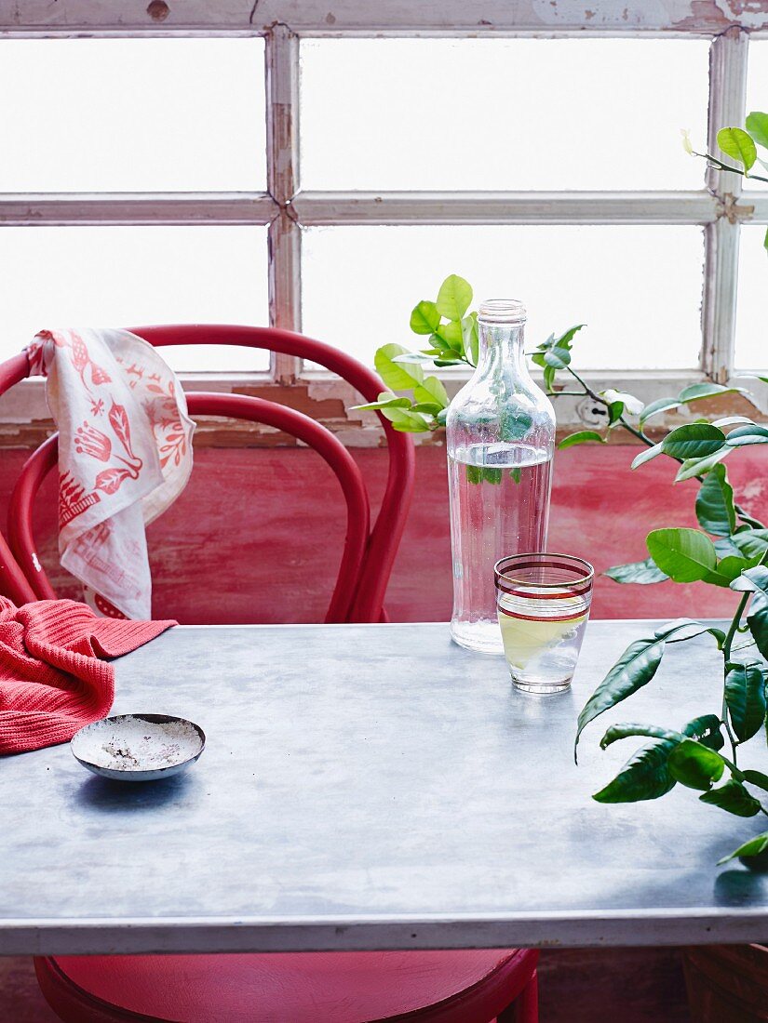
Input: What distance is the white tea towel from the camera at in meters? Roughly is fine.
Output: Approximately 1.6 meters.
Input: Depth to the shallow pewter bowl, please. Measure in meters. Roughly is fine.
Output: Approximately 1.2 meters.
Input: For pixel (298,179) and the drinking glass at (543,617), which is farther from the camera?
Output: Pixel (298,179).
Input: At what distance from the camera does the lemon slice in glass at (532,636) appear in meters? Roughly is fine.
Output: Approximately 1.2 meters.
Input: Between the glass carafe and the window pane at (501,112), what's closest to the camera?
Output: The glass carafe.
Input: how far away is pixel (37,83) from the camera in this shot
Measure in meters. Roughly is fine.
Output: Approximately 1.9 meters.
